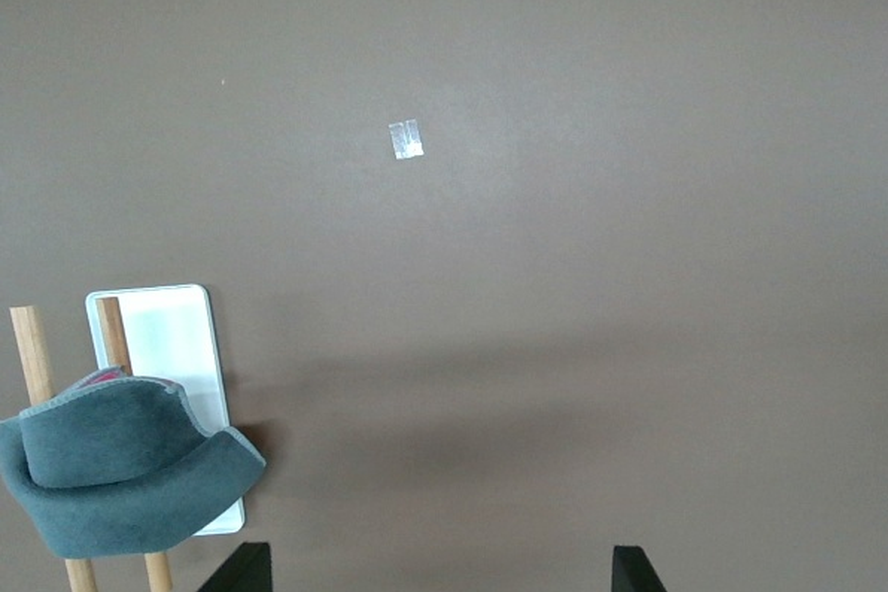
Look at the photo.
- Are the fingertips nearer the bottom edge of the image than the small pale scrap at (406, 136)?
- Yes.
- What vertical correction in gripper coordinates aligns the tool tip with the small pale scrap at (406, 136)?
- Move 8.2 in up.
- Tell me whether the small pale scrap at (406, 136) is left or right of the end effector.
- Left, judging by the image.
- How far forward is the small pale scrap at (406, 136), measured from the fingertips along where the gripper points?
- It's 14.1 in.
